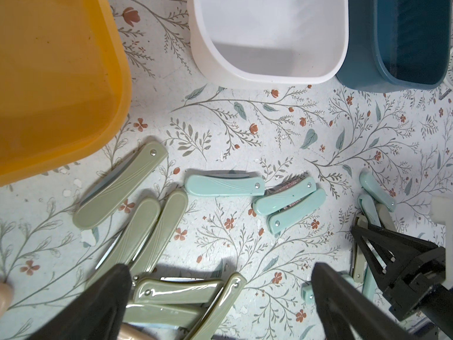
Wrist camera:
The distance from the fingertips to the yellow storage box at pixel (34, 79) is 0.21 metres.
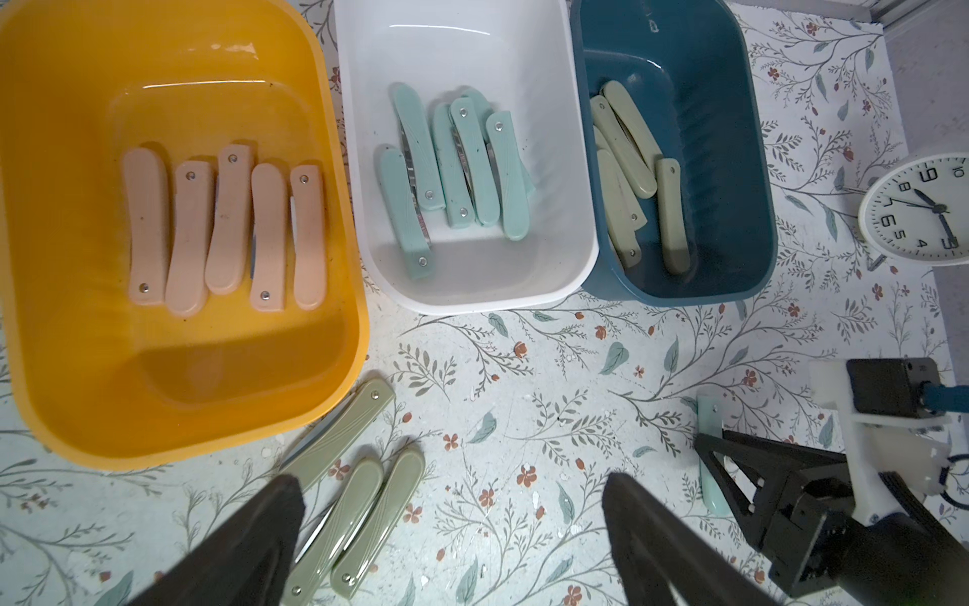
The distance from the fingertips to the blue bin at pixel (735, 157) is 0.34 metres.
